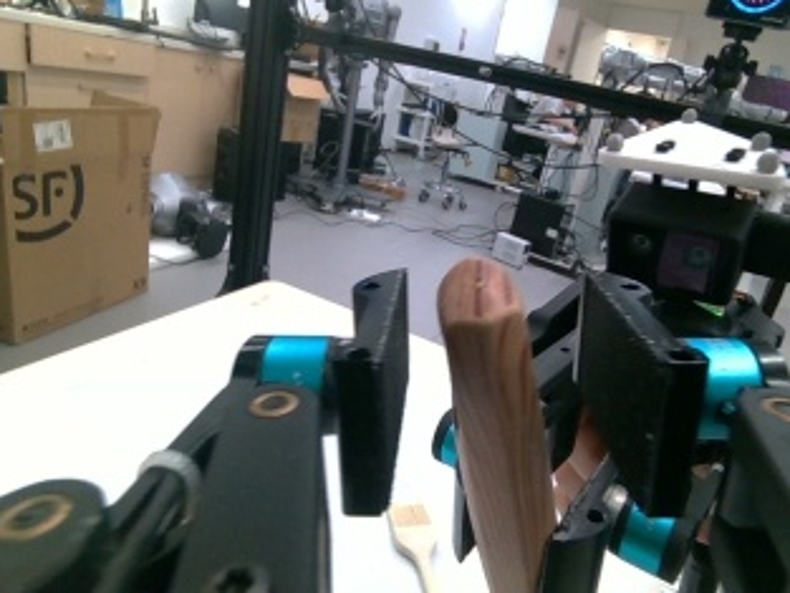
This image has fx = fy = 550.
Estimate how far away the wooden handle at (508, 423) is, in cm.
9.7
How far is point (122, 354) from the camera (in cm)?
54.1
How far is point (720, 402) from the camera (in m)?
0.076
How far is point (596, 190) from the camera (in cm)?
323.6
